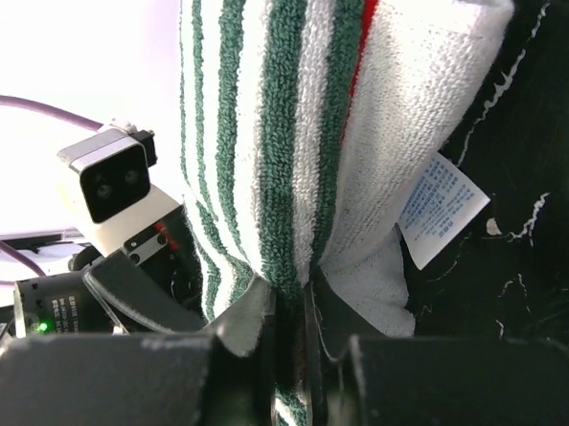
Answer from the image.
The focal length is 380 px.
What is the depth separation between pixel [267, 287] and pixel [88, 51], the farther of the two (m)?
0.430 meters
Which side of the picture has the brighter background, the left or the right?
The left side has the brighter background.
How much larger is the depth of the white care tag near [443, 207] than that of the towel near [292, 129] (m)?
0.044 meters
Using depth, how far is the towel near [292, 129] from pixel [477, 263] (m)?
0.083 meters
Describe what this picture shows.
Dark gripper fingers are pinching a white and green striped cloth above a dark surface with pale vein-like markings, with robot hardware visible on the left.
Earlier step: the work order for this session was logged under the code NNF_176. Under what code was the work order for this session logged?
The work order was logged under the code NNF_176.
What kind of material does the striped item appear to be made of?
It appears to be made of soft, looped terry fabric.
